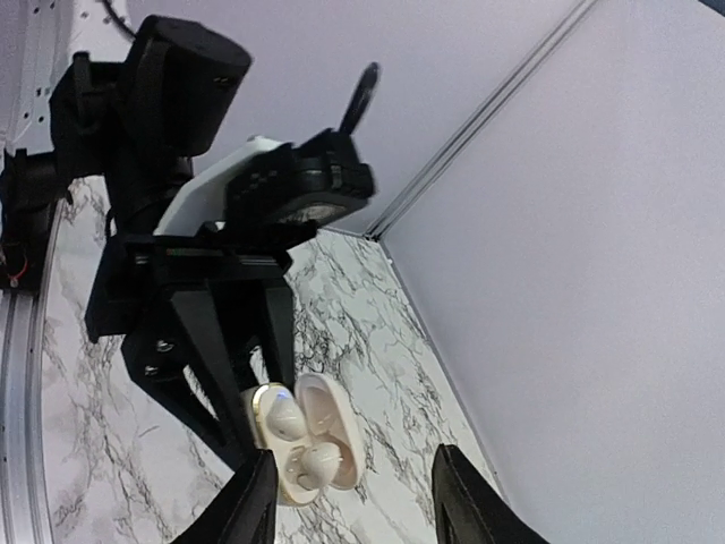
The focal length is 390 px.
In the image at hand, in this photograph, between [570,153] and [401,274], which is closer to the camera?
[570,153]

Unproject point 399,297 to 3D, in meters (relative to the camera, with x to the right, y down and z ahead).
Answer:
(0.103, 0.063, 0.858)

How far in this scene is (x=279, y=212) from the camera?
128 millimetres

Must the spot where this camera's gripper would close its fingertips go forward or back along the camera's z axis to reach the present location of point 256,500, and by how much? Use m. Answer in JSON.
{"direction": "back", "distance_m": 0.020}

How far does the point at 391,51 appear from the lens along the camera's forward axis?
0.639 metres

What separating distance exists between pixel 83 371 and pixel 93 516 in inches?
6.33

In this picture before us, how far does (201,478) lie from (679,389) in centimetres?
70.6

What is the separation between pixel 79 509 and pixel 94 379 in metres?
0.147

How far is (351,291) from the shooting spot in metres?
0.766

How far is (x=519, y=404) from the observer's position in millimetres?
674

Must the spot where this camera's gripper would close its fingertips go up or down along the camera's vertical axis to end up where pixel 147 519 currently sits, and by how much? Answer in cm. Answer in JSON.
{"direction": "down", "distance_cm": 19.8}

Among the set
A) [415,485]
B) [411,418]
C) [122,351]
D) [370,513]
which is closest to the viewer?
[122,351]

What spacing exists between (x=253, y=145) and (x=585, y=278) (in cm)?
67.6

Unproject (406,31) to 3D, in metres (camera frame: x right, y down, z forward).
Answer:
(0.096, -0.431, 0.613)

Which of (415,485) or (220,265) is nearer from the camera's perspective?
(220,265)

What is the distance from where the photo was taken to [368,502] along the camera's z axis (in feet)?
1.532

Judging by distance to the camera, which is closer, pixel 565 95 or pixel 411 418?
pixel 411 418

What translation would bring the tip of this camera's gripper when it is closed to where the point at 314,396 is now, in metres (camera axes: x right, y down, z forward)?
(-0.017, 0.002, 0.064)

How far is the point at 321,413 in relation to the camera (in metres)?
0.156

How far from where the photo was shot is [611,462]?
517 millimetres

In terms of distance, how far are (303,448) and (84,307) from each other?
0.402 m

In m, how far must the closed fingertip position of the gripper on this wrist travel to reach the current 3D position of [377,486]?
0.476

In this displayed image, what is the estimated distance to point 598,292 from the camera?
599mm

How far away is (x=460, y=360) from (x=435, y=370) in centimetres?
6.7

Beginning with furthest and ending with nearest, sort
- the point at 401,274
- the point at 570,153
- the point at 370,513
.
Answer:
the point at 401,274
the point at 570,153
the point at 370,513

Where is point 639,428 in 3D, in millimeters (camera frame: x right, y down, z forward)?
(484, 269, 496)

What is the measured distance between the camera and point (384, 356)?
27.40 inches
